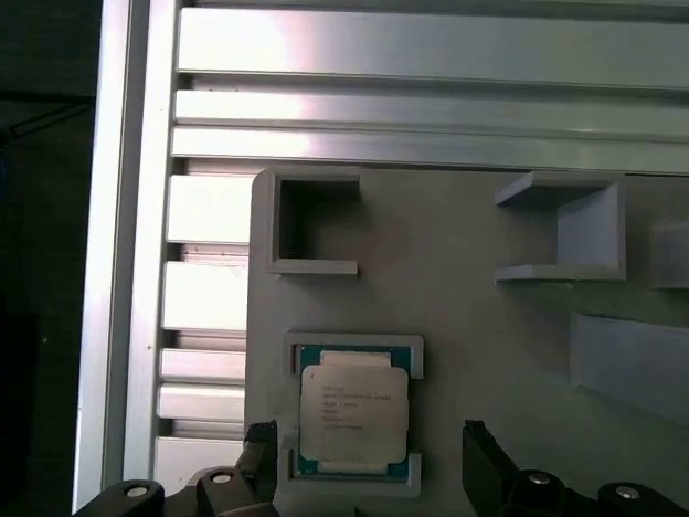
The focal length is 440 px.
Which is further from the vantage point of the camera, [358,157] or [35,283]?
[35,283]

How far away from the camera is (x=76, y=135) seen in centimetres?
105.3

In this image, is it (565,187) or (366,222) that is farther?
(366,222)

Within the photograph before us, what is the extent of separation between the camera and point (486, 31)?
0.668 ft

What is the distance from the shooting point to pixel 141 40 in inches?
8.11

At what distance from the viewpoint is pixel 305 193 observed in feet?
0.586

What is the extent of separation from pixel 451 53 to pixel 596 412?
0.568ft

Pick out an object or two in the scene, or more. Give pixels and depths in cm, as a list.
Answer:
- grey fixture plate (477, 315): 19.0 cm
- cpu (354, 410): 17.3 cm
- slatted worktop (433, 61): 20.3 cm

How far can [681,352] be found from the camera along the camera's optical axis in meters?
0.129

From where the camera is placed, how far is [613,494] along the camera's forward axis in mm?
100

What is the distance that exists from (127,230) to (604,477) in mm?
239

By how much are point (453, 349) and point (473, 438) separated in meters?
0.059

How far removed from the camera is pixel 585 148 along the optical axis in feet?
0.658

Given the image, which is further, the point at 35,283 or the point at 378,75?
the point at 35,283

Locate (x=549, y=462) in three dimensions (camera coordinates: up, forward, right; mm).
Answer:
(-88, 187, 88)

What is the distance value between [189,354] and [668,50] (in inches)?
10.28

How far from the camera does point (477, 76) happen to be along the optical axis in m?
0.202

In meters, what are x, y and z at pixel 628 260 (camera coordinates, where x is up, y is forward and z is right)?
(-0.001, 0.192, 0.125)
